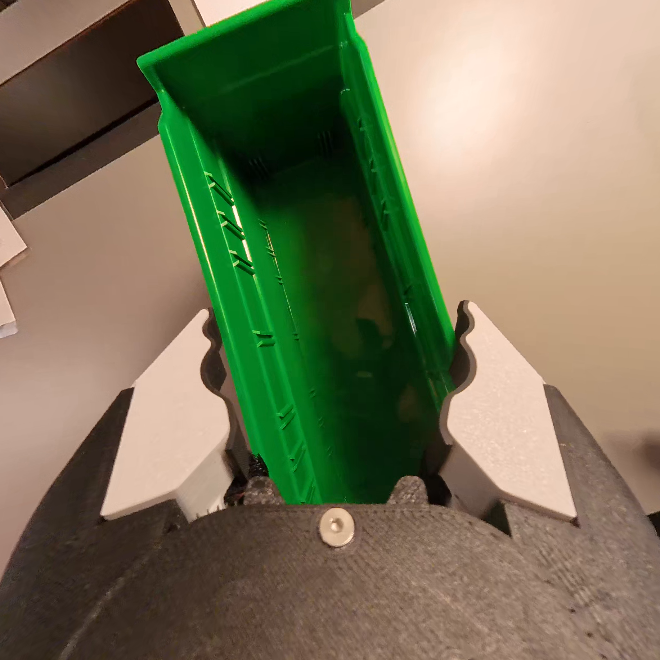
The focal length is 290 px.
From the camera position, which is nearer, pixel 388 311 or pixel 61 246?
pixel 388 311

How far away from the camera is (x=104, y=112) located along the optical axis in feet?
1.041

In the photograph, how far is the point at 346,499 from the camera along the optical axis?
0.717ft

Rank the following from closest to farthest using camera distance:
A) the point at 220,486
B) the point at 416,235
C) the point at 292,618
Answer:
the point at 292,618 < the point at 220,486 < the point at 416,235

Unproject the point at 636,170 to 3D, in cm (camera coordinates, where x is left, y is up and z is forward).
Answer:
(-28.3, 14.7, 26.2)

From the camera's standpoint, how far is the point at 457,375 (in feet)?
0.327

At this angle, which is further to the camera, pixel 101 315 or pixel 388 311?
pixel 101 315

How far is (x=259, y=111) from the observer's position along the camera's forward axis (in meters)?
0.178

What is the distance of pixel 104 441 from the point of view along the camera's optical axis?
0.070m

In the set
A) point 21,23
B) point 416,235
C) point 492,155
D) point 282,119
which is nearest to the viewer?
point 416,235

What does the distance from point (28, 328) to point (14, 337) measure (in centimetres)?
2.1

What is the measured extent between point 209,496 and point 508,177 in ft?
1.124

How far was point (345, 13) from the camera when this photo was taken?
140 mm

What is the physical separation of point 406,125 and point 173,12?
26.5 cm

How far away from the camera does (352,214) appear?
0.218 m

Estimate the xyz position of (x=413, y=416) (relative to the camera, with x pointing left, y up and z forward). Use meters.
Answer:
(-0.063, -0.065, 0.214)

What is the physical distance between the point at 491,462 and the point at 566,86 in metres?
0.372

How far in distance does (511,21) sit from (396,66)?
0.109 m

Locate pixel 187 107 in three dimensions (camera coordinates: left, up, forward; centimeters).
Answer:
(7.7, 12.1, 16.0)

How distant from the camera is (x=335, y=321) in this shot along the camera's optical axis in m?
0.222

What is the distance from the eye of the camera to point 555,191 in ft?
0.891

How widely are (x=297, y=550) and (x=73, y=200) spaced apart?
17.03 inches

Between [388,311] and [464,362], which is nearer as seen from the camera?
[464,362]
